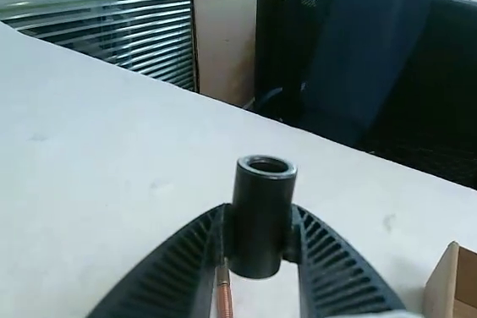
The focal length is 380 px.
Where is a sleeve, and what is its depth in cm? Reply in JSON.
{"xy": [264, 186], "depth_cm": 11.3}
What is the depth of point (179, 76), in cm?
132.5
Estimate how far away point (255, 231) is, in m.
0.12
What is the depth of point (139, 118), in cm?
48.7
